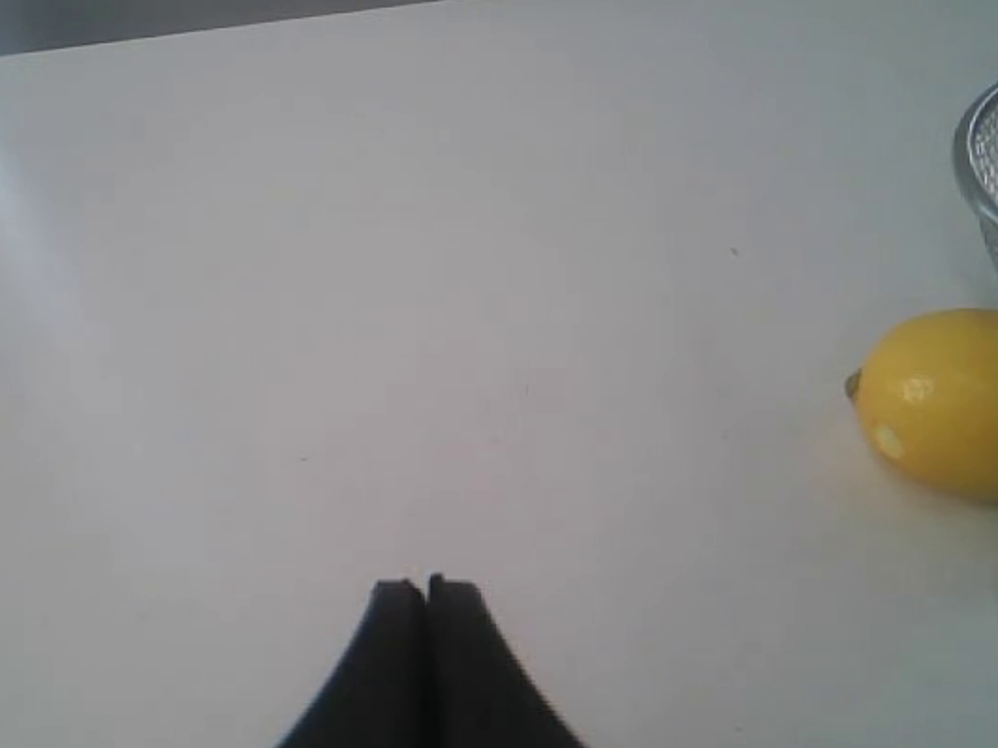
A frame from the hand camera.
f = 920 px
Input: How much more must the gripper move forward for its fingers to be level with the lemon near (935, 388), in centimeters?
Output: 14.6 cm more.
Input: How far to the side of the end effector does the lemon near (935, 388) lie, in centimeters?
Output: Something like 14.5 cm to the right.
